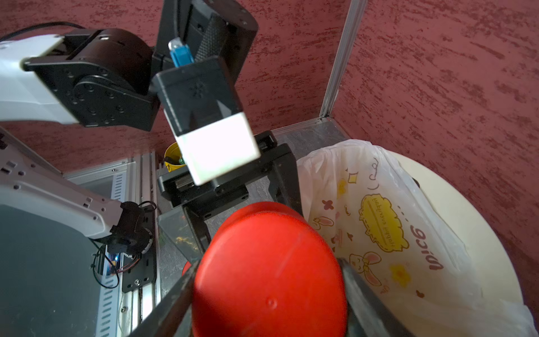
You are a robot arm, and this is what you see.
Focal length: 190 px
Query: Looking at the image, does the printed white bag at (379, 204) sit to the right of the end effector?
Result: yep
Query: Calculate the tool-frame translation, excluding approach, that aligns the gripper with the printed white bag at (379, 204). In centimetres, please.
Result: right by 19.7, down by 11.8
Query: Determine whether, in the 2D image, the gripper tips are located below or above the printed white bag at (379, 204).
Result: below
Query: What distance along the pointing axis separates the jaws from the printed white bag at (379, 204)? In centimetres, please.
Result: 20.7
